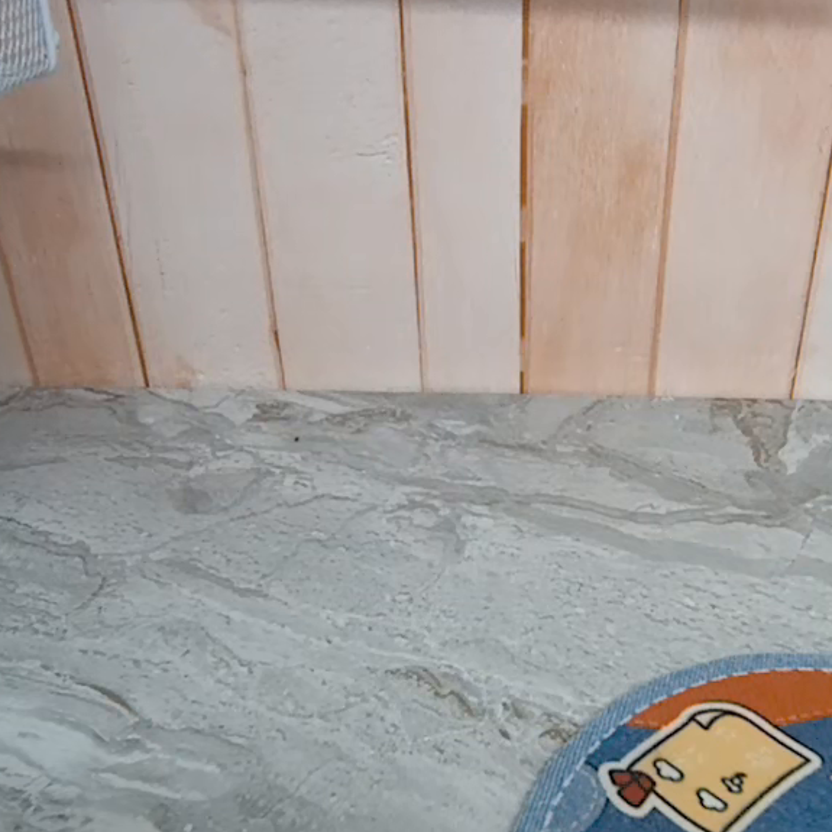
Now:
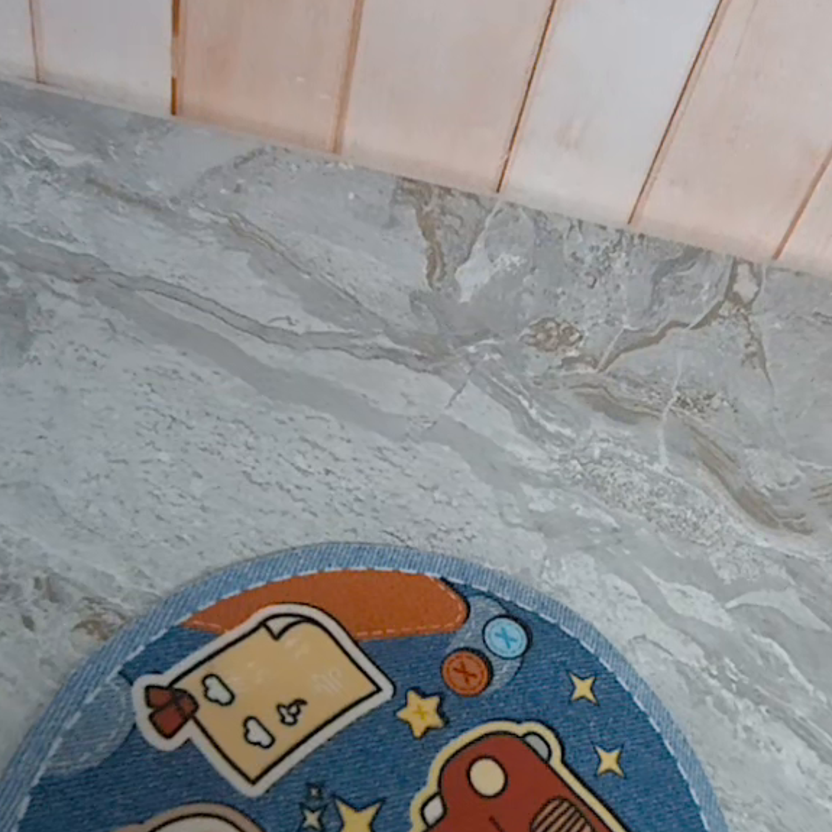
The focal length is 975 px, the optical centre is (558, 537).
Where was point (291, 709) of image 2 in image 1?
[735, 781]
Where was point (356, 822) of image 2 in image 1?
out of view
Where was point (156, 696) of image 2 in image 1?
[619, 777]
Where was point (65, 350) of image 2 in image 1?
[489, 549]
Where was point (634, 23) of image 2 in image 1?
out of view
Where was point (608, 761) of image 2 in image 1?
out of view
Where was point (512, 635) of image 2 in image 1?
out of view
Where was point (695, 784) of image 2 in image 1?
out of view
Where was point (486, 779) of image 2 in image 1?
out of view
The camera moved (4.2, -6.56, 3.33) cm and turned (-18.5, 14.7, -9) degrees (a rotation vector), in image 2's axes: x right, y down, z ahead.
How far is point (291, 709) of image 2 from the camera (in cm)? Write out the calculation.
Match in image 1: (735, 781)
Lens distortion: small, but non-square pixels can throw off triangulation
Depth by eye ≈ 24.7 cm
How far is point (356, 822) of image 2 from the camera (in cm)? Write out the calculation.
Match in image 1: out of view, so can't triangulate
Depth by eye ≈ 23.6 cm
